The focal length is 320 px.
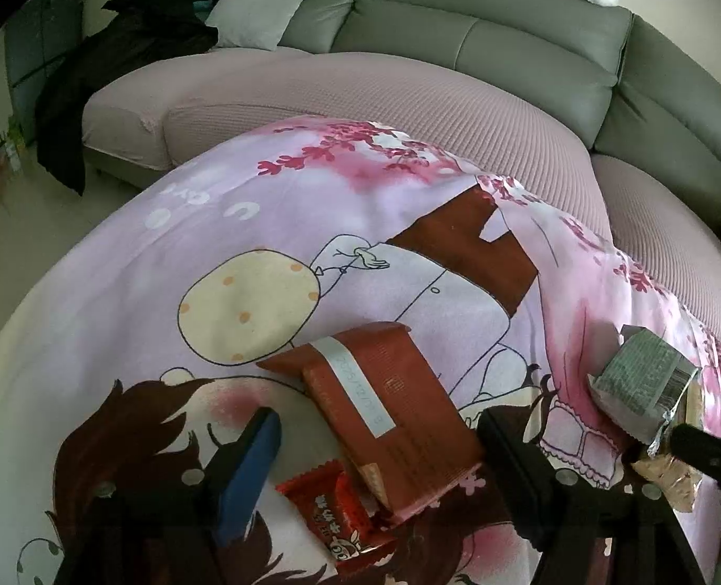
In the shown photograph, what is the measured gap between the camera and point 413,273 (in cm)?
16.3

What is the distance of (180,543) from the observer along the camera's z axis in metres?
0.041

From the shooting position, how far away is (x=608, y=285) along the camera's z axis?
0.193 m

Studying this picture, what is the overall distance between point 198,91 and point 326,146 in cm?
45.9

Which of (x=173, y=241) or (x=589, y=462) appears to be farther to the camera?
(x=173, y=241)

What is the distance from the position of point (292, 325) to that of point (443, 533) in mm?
107

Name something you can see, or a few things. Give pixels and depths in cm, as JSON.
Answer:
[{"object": "small red candy wrapper", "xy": [344, 516], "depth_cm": 8.8}, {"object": "brown snack pack", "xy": [383, 388], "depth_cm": 10.6}, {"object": "cartoon-print pink cloth", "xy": [252, 215], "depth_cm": 18.1}, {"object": "green-and-silver pack", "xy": [641, 383], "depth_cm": 11.2}, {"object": "pink-covered sofa seat", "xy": [378, 89], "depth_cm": 43.6}]

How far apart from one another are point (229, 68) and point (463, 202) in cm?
65.1

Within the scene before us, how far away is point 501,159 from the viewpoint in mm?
332

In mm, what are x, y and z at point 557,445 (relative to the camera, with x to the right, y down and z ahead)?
(93, 70, 119)

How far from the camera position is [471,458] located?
9.1 centimetres

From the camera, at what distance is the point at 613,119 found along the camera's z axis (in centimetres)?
55.2

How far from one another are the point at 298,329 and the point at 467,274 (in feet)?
0.314

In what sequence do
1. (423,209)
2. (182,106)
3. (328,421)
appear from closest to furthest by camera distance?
(328,421) → (423,209) → (182,106)

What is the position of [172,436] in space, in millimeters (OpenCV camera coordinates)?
(-74, 53, 101)

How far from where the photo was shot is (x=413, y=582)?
0.272ft

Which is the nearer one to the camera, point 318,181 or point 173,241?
point 173,241

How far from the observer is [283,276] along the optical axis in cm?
15.1
